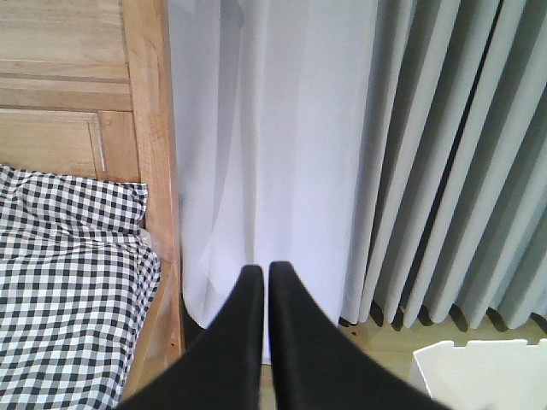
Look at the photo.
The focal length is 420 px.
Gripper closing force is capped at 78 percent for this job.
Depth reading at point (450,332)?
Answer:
Point (450,332) sits about 1323mm away.
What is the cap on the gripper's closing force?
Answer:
78 percent
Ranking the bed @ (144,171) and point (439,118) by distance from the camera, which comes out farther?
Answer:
I think point (439,118).
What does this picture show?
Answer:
It shows the corner of a bedroom, with a wooden bed covered in checked fabric beside pale curtains, a white open container at the lower right and a dark gripper at the bottom edge.
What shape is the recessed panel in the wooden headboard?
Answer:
The visible part of the panel looks rectangular.
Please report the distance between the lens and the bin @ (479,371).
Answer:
Roughly 747mm from the viewpoint.
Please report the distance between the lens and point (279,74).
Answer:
About 836mm.
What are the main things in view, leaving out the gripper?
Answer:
Bed, curtains, floor, white container
